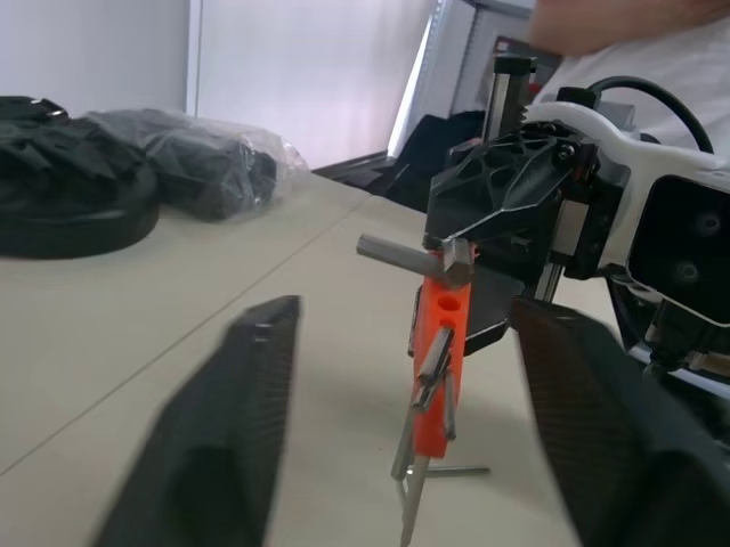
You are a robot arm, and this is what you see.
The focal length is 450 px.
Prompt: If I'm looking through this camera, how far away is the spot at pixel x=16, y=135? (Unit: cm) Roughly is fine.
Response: 42 cm

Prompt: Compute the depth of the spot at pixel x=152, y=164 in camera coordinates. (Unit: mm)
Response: 521 mm

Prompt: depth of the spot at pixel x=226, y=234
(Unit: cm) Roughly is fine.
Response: 53 cm

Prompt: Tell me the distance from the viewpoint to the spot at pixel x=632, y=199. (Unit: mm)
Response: 152 mm

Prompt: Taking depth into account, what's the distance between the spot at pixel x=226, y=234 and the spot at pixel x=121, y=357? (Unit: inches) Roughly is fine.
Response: 9 in

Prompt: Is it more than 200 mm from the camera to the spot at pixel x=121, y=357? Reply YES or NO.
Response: YES

